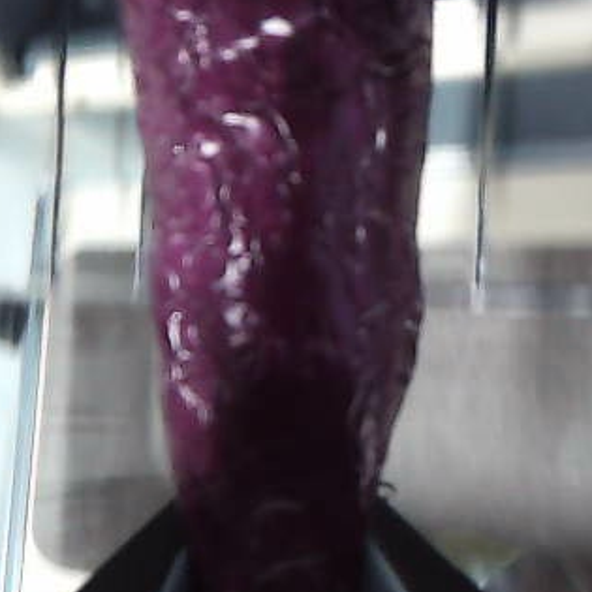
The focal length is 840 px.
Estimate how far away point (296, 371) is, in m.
0.092
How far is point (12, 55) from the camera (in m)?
0.214
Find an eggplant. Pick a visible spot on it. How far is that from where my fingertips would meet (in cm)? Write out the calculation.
Where the fingertips would meet: pixel (279, 510), depth ≈ 13.4 cm
Eggplant: pixel (277, 258), depth ≈ 8.7 cm
Ahead = object depth - fingertip depth = 8.7 - 13.4 = -4.7 cm
Right of the fingertips ≈ 0.0 cm
Down from the fingertips ≈ -3.5 cm
Straight-line distance = √(ahead² + right² + down²) = √((-4.7)² + 0.0² + (-3.5)²) = 5.9 cm
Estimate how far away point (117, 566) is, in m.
0.102
